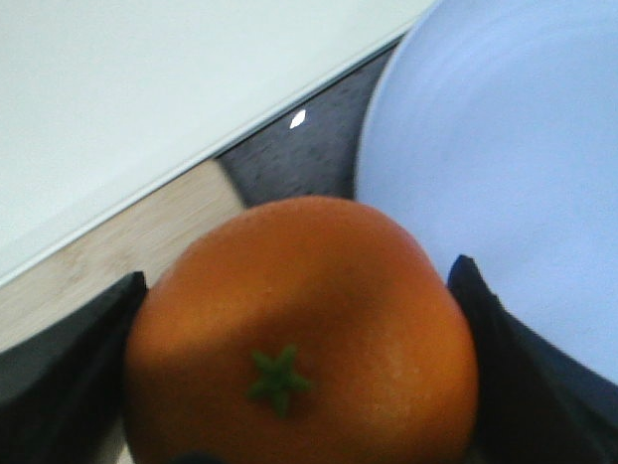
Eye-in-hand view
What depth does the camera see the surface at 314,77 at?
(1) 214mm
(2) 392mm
1
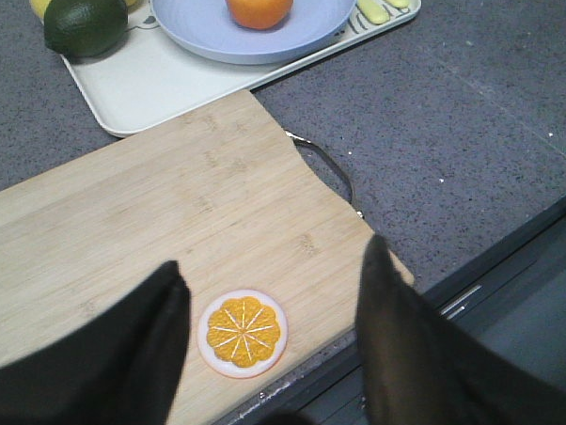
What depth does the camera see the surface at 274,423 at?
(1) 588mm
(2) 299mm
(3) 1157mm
2
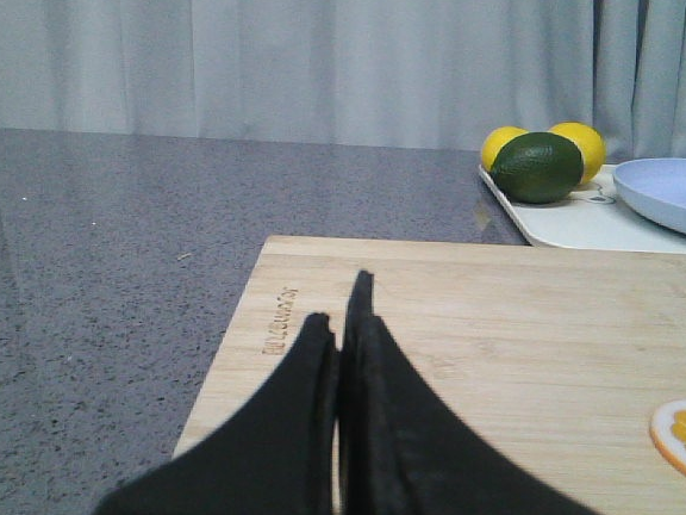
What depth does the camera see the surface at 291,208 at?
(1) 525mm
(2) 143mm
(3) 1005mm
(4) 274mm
1
